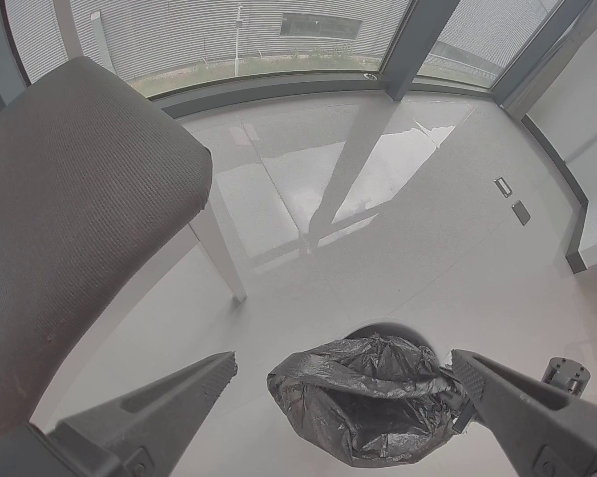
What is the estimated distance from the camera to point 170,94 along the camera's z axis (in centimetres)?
69.0

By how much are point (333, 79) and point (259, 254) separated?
0.81 metres

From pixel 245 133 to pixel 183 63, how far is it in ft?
1.11

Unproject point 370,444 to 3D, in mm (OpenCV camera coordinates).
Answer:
(89, 290, 242)

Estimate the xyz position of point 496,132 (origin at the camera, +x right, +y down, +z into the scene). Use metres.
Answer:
(1.356, -0.770, 1.167)

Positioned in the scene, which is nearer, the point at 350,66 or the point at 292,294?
the point at 292,294

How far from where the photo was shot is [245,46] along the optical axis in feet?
2.23

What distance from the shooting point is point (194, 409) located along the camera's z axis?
66 mm

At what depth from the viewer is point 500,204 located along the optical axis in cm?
83.9

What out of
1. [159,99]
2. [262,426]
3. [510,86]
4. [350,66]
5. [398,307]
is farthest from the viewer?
[510,86]

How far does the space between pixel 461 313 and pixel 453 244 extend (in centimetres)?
24.5

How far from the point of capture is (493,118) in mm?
1276

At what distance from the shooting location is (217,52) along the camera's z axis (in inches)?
25.89

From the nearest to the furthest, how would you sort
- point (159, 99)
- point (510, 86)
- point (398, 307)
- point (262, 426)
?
point (262, 426), point (398, 307), point (159, 99), point (510, 86)

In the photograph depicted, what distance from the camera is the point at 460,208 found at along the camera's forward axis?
771 mm

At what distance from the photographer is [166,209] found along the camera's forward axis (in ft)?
0.43

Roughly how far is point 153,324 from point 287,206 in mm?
458

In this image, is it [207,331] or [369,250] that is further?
[369,250]

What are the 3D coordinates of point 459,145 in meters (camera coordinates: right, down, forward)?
(0.816, -0.497, 0.966)

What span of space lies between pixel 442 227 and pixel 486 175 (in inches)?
21.88

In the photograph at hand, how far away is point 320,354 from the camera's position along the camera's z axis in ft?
0.96

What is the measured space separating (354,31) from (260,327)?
1150mm

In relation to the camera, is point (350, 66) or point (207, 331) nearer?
point (207, 331)
